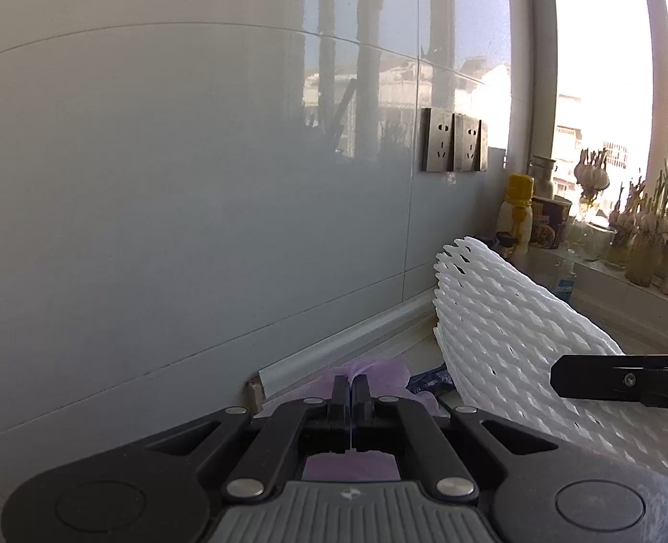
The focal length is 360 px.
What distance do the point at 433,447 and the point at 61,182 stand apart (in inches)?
10.68

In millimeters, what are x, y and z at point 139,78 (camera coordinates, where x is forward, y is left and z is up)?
(222, 155, 155)

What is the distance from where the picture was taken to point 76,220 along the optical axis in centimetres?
20.8

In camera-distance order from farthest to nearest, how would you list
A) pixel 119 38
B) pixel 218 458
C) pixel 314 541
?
pixel 119 38
pixel 218 458
pixel 314 541

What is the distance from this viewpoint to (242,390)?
0.35 meters

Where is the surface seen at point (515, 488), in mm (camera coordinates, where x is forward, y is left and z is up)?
(51, -34, -40)

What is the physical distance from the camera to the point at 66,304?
208 mm

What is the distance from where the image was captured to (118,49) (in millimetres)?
200

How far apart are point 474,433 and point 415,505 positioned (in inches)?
1.17

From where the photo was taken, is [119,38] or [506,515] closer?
[506,515]

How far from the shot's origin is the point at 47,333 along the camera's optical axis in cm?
19.6

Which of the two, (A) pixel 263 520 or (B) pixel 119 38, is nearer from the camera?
(A) pixel 263 520

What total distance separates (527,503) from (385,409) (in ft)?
0.18

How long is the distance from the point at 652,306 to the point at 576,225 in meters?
0.24

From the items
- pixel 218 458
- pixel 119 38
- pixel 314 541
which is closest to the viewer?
pixel 314 541

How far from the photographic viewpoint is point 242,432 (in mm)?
80

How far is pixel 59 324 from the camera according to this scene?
20.4 cm

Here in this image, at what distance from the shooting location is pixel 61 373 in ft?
0.67

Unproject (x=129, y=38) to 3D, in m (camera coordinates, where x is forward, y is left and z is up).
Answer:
(0.204, 0.164, 0.188)

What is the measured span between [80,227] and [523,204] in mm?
597

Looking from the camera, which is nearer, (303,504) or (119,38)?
(303,504)

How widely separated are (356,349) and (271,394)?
15.9 cm

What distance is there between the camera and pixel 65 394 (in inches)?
8.15
